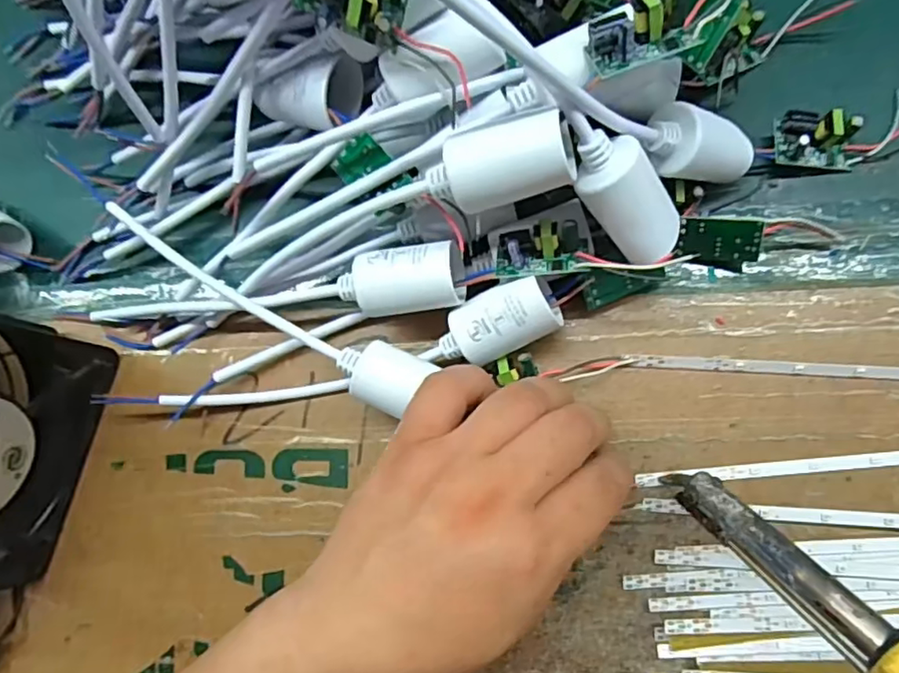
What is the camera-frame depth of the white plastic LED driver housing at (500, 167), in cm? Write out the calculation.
Edges: (426, 184), (570, 141)
Physical size parallel to the image plane ≈ 5.3 cm
Size in pixels = √((570 − 426)² + (184 − 141)²) = 150 px
Focal length ≈ 600 px
Distance = focal length × physical size ÷ size in pixels = 600 × 5.3 ÷ 150 = 21.2 cm
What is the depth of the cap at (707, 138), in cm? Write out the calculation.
Edges: (647, 149), (754, 149)
Physical size parallel to the image plane ≈ 4.3 cm
Size in pixels = 754 − 647 = 107 px
Distance = focal length × physical size ÷ size in pixels = 600 × 4.3 ÷ 107 = 24.1 cm
